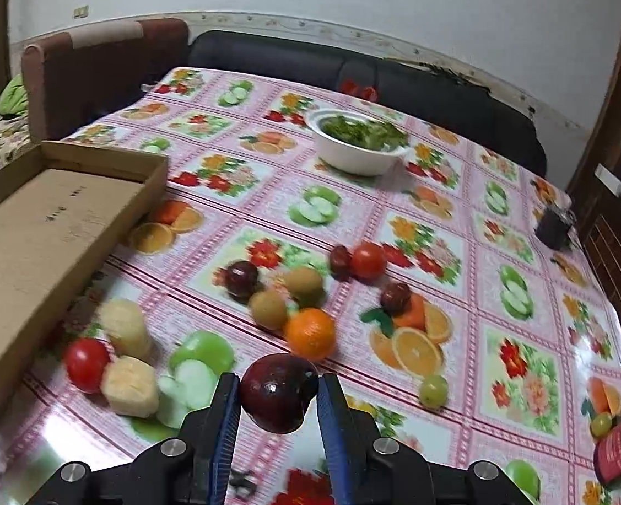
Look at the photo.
[request] What distance separates pixel (178, 272) from the camera?
[A] 23.7 inches
[B] 10.1 inches
[C] 6.6 inches
[D] 15.5 inches
[reply] [B]
[request] depth check: pixel (132, 291) vs pixel (507, 226), which is farther
[A] pixel (132, 291)
[B] pixel (507, 226)
[reply] [B]
[request] what depth is pixel (394, 69) at
[A] 28.8 inches
[B] 54.5 inches
[reply] [B]
[request] Say which is more distant from the camera: pixel (403, 74) or pixel (329, 123).
[A] pixel (329, 123)
[B] pixel (403, 74)
[reply] [B]
[request] I'd like the distance from the camera to pixel (203, 300).
[A] 9.5 inches
[B] 4.5 inches
[reply] [A]
